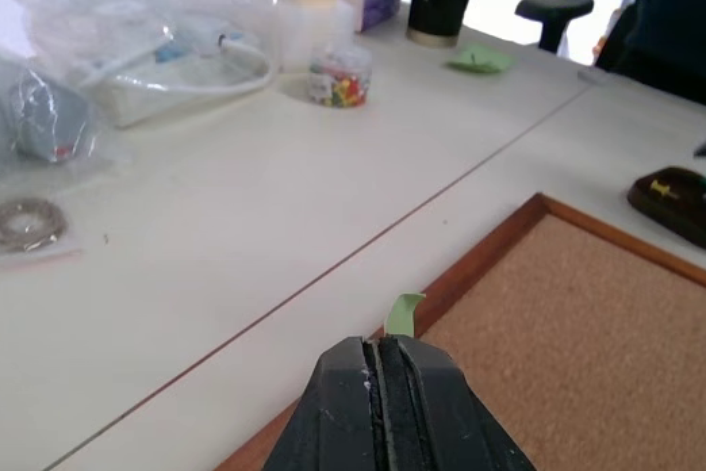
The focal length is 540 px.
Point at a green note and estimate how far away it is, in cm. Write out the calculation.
Position in the image: (480, 60)
Edge pixels: (456, 55), (511, 64)
Span in pixels = √((511 - 456)² + (64 - 55)²) = 56 px
True span ≈ 6.9 cm
Distance from the camera = focal length · true span / span in pixels = 540 · 6.9 / 56 = 66.5 cm
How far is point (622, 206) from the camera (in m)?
0.42
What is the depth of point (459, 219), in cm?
37.2
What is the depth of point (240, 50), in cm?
46.2
